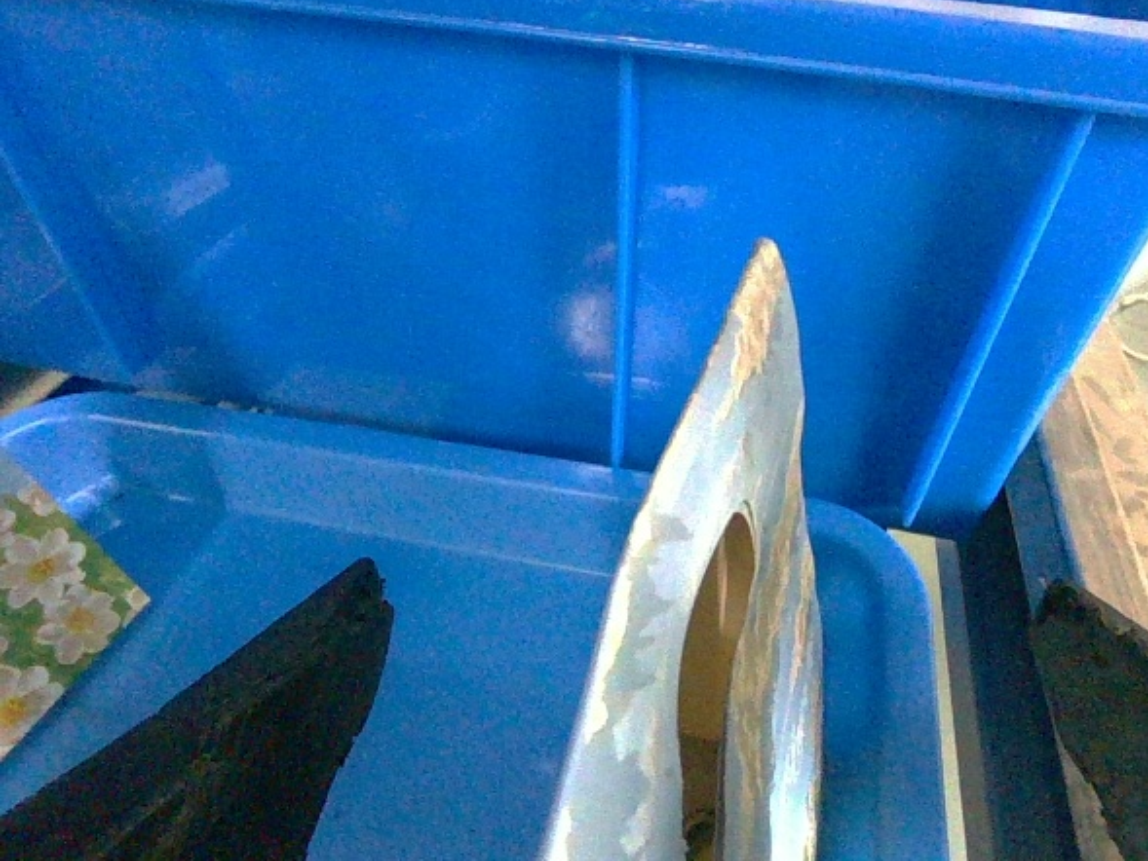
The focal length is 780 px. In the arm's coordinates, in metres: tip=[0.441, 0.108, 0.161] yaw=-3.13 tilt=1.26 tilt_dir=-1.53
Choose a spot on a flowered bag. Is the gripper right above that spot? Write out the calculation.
Flowered bag: pixel (67, 598)
Where the gripper would land: (709, 588)
Error right in the image ~ -0.182 m
Error up in the image ~ 0.055 m
Image right, in the arm's axes = (cos(yaw), sin(yaw)) = (cos(-3.13), sin(-3.13)) = (-1.000, -0.012)
Image up, in the arm's axes = (-sin(yaw), cos(yaw)) = (0.012, -1.000)
Move = error right * image right + error up * image up = -0.182 * (-1.000, -0.012) + 0.055 * (0.012, -1.000) = (0.183, -0.053) m
New position = tip + move = (0.441, 0.108) + (0.183, -0.053) = (0.624, 0.055) m
Length of the move = sqrt(0.183**2 + (-0.053)**2) = 0.191 m
Lined up (within 0.02 m)? 0.191 >= 0.02, so no
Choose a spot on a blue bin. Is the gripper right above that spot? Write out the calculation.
Blue bin: pixel (365, 178)
Where the gripper would land: (709, 588)
Error right in the image ~ -0.086 m
Error up in the image ~ 0.132 m
Image right, in the arm's axes = (cos(yaw), sin(yaw)) = (cos(-3.13), sin(-3.13)) = (-1.000, -0.012)
Image up, in the arm's axes = (-sin(yaw), cos(yaw)) = (0.012, -1.000)
Move = error right * image right + error up * image up = -0.086 * (-1.000, -0.012) + 0.132 * (0.012, -1.000) = (0.088, -0.131) m
New position = tip + move = (0.441, 0.108) + (0.088, -0.131) = (0.529, -0.023) m
Length of the move = sqrt(0.088**2 + (-0.131)**2) = 0.158 m
Lined up (within 0.02 m)? 0.158 >= 0.02, so no
